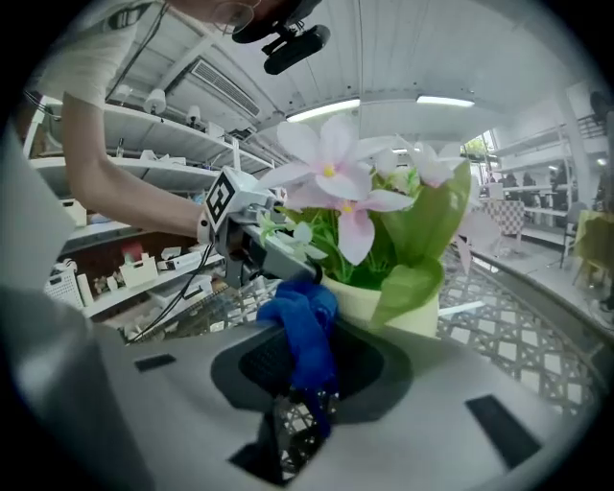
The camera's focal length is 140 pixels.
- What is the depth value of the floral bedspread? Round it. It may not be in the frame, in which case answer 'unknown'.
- unknown
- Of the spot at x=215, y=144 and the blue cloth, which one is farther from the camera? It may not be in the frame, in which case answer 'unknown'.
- the spot at x=215, y=144
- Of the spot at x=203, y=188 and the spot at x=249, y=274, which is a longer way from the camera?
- the spot at x=203, y=188
